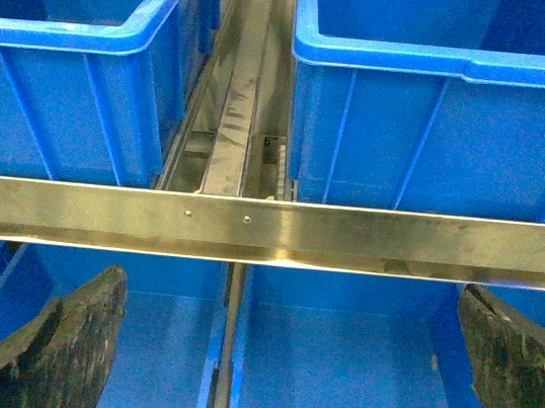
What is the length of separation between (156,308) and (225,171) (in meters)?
0.564

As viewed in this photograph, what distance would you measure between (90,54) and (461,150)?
0.290 m

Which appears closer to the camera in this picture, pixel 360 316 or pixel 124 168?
pixel 124 168

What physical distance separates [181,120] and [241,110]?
0.072 metres

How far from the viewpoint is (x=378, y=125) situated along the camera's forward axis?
310 mm

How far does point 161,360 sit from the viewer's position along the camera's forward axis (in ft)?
2.601

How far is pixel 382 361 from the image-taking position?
2.763 ft

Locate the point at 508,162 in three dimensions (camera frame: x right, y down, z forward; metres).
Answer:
(0.188, -0.033, 0.329)

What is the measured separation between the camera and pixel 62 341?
0.242ft

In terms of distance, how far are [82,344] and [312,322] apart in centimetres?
83.8

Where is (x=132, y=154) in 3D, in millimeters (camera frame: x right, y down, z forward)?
(-124, -44, 352)

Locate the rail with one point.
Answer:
(254,227)

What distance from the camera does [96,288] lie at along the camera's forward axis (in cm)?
8.9

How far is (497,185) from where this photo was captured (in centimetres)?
34.8

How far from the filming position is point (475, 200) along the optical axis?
1.184 ft

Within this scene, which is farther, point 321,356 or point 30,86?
point 321,356

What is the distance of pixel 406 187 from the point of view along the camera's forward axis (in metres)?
0.354

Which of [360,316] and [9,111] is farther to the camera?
[360,316]
